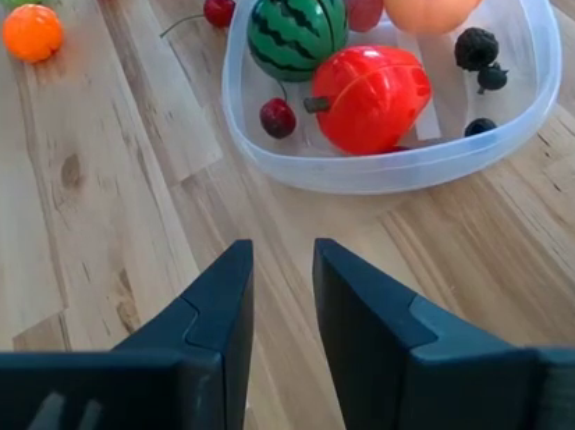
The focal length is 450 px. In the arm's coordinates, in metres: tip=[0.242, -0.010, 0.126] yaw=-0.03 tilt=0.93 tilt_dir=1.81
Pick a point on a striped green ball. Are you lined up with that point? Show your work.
Striped green ball: at (291, 24)
Spot straight below the gripper: (360, 353)
Gap right in the image ≈ -0.011 m
Gap up in the image ≈ 0.179 m
Image right, in the arm's axes = (cos(yaw), sin(yaw)) = (cos(-0.03), sin(-0.03)) = (1.000, -0.030)
Image up, in the arm's axes = (-sin(yaw), cos(yaw)) = (0.030, 1.000)
Move = gap right × image right + gap up × image up = -0.011 × (1.000, -0.030) + 0.179 × (0.030, 1.000) = (-0.006, 0.179) m
Goal = tip + move = (0.242, -0.010) + (-0.006, 0.179) = (0.236, 0.169) m
Distance to move = √((-0.006)² + 0.179²) = 0.179 m
Lined up (within 0.02 m)? 0.179 ≥ 0.02, so no
